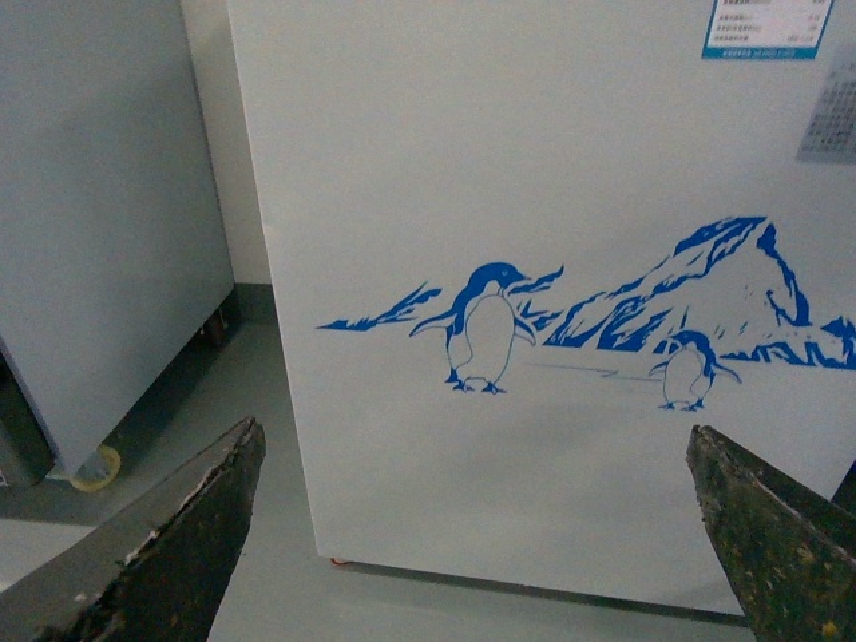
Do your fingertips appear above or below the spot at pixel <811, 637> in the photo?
Above.
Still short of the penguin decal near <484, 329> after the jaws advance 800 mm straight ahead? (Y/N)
N.
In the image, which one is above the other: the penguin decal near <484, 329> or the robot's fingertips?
The penguin decal near <484, 329>.
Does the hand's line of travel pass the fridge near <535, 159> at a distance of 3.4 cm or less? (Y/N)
N.
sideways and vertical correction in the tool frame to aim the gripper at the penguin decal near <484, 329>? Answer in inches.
1.5 in to the right, 6.0 in down.
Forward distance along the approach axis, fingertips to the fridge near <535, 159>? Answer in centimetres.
29.7 cm.
